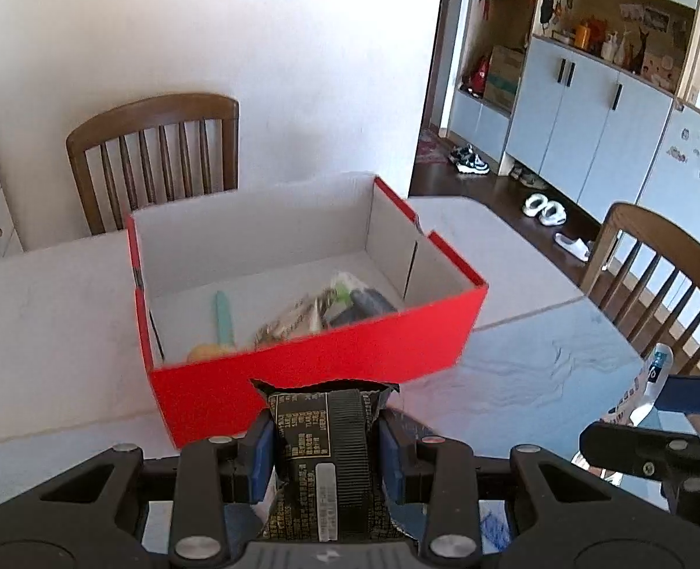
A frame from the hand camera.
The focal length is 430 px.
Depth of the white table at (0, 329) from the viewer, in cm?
38.3 cm
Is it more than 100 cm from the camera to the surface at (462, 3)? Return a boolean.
True
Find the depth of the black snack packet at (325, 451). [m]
0.126 m
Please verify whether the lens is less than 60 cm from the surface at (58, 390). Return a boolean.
True
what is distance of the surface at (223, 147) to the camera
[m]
1.089 m
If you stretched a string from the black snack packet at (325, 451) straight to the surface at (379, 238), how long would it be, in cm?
40.6 cm
